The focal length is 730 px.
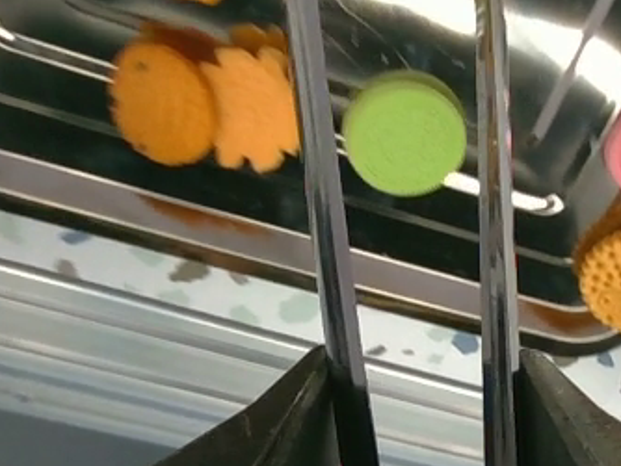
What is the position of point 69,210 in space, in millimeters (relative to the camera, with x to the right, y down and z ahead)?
(-91, -8, 302)

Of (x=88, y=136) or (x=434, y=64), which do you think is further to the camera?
(x=88, y=136)

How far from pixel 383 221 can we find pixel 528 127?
0.231 ft

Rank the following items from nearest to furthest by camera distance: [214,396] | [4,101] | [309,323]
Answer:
[4,101] → [309,323] → [214,396]

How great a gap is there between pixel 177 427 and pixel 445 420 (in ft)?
0.442

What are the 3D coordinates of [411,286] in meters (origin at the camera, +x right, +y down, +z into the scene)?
(0.044, 0.023, 0.312)

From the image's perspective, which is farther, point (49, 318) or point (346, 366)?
point (49, 318)

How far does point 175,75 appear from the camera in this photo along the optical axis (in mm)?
259

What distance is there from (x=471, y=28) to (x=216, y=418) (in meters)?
0.227

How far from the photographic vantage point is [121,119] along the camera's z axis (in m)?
0.276

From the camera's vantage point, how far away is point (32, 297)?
34.0cm

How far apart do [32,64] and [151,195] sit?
62 millimetres

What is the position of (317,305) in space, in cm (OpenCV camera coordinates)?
(0.3, 3.3, 33.1)

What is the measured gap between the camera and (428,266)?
0.313 m

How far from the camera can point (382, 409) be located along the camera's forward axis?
364 mm

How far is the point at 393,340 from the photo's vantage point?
340 millimetres

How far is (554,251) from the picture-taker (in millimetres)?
302

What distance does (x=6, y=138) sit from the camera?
29.6cm

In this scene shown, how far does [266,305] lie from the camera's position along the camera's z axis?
0.334m

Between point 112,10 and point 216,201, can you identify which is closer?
point 112,10

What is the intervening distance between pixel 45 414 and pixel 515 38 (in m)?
0.284

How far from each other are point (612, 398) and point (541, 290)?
0.084 meters

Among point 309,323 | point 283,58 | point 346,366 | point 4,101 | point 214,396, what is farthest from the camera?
point 214,396
